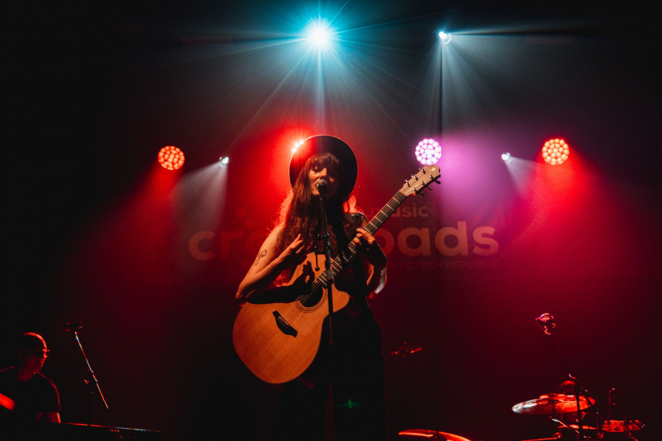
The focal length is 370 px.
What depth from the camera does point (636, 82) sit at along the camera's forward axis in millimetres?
6379

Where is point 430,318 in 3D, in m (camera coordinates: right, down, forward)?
(1.60, 1.58, 5.90)

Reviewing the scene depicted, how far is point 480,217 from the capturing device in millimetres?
6223

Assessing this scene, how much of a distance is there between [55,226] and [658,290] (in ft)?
32.2

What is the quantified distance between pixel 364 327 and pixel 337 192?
0.90m

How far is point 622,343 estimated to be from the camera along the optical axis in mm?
5852

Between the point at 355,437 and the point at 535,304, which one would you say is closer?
the point at 355,437

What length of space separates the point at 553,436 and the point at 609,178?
4.27 m

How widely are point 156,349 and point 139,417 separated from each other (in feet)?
3.21

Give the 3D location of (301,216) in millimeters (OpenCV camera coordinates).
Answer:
(-198, -24, 2441)

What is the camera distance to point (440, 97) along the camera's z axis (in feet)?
21.5

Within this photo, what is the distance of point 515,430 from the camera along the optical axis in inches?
217

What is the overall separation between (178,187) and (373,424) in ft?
18.3

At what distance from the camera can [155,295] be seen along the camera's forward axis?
5934 millimetres

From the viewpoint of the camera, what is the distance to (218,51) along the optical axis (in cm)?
605

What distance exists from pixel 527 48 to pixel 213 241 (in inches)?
241

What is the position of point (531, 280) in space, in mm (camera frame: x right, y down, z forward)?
(3283, 983, 6008)

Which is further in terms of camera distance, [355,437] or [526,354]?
[526,354]

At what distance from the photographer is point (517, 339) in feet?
19.1

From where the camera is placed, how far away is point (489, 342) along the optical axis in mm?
5832
